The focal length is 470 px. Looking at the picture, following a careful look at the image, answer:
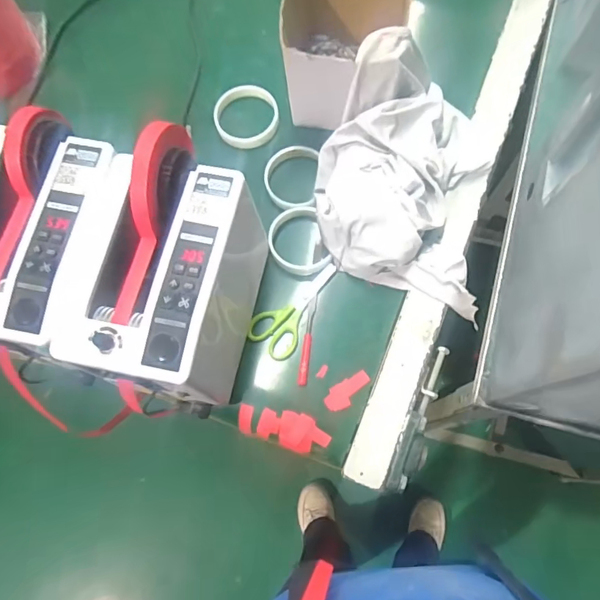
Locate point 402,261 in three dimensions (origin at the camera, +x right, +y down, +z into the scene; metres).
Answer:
(0.117, -0.041, 0.529)

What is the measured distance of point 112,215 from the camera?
460 mm

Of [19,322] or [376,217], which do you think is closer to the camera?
[19,322]

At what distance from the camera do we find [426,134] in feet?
1.819

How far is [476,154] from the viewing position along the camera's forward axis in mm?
597

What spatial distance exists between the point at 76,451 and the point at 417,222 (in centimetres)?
120.0

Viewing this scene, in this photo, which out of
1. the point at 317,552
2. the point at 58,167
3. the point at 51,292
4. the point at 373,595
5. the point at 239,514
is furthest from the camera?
the point at 239,514

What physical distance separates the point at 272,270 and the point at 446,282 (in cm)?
20.9

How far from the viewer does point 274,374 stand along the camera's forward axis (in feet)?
1.744

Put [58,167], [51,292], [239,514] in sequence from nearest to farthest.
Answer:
[51,292] < [58,167] < [239,514]

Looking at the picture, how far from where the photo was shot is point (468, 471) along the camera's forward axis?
113.9 cm

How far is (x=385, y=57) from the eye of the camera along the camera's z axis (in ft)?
1.708

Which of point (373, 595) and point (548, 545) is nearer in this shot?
point (373, 595)

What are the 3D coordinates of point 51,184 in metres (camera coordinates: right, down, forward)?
(-0.239, -0.108, 0.477)

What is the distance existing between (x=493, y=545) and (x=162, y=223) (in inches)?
43.95

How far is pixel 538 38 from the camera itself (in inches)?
25.50

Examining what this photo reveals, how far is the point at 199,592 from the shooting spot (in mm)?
1223

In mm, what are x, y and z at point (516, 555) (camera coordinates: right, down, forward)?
(545, 644, 1083)

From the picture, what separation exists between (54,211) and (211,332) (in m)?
0.200

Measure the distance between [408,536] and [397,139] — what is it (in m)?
0.938

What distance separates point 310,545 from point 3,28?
109.9 cm

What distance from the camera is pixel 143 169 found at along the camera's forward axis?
44.3cm

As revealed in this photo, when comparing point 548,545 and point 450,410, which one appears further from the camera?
point 548,545
